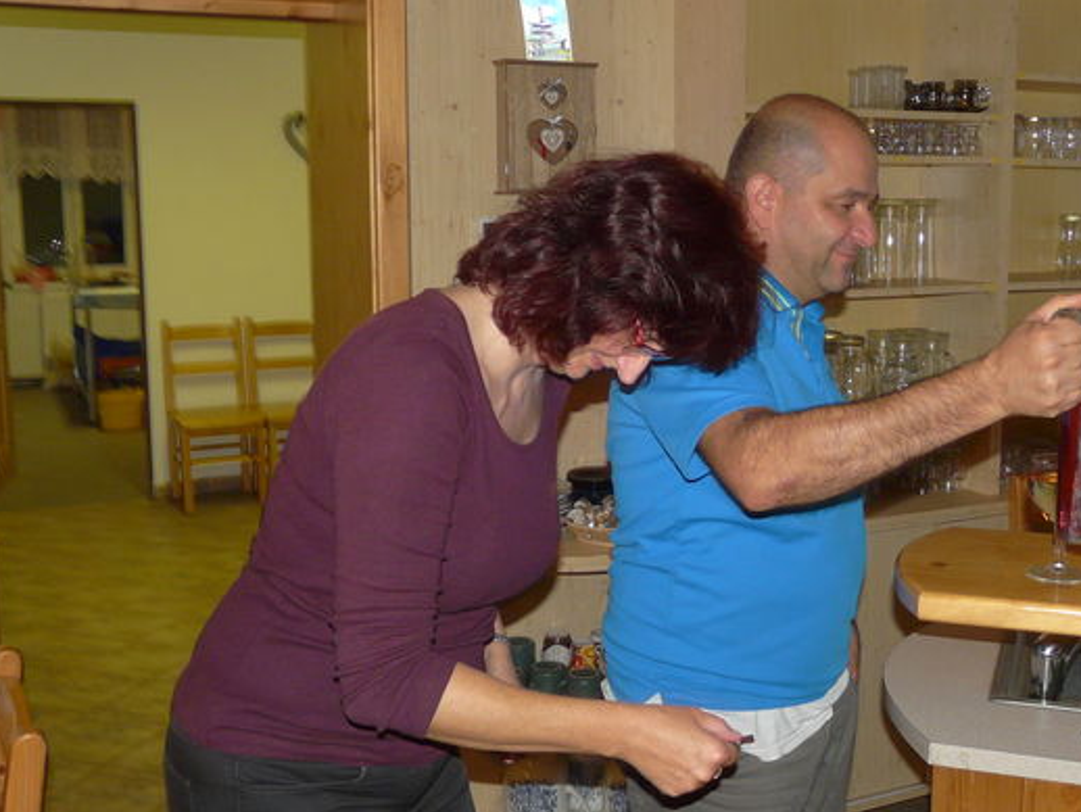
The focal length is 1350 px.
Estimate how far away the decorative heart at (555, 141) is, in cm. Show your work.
Edges: (526, 136), (578, 136)
Actual size ≈ 11.5 cm
Apparent size = 578 - 526 = 52 px
Distance = focal length · actual size / apparent size = 1350 · 11.5 / 52 = 298.6 cm
